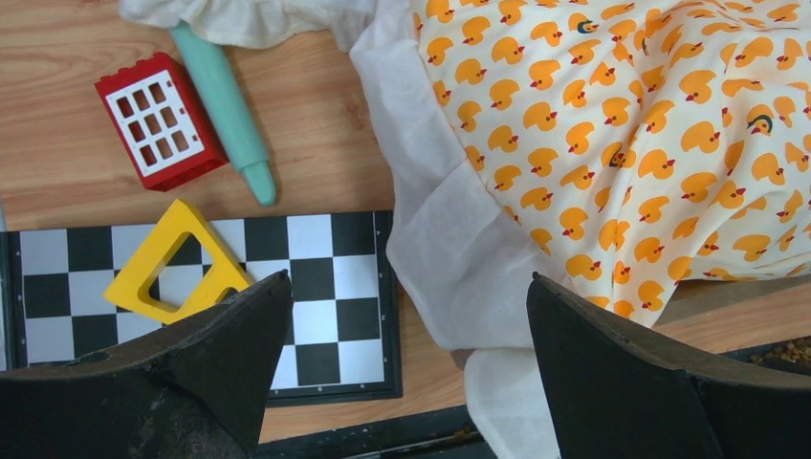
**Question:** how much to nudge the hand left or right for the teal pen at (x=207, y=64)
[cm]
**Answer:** left by 16.9

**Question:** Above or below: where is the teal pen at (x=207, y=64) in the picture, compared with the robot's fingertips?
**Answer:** above

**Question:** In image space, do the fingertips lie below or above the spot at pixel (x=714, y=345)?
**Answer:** above

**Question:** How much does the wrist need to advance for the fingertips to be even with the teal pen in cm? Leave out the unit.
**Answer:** 23.9

